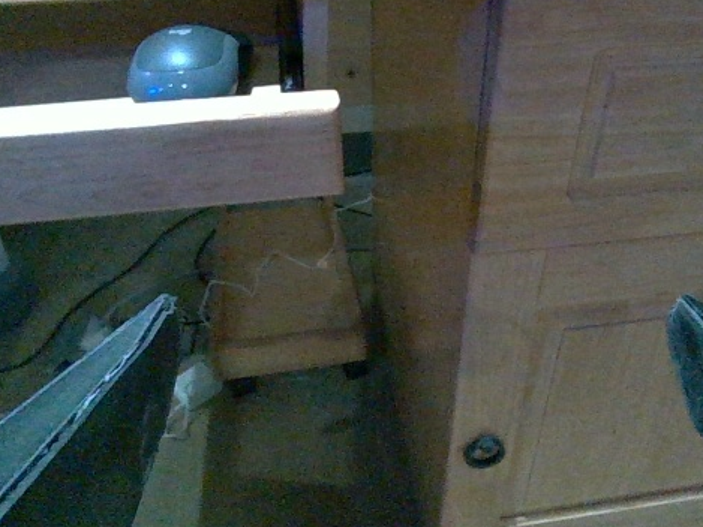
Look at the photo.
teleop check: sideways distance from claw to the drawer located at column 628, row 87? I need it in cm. right 15.6 cm
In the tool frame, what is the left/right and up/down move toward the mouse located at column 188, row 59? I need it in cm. left 9.7 cm, down 2.1 cm
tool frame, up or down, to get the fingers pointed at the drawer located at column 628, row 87 down
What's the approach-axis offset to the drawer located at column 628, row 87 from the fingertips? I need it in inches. about 11.3 in
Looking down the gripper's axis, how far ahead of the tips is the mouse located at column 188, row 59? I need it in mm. about 203 mm
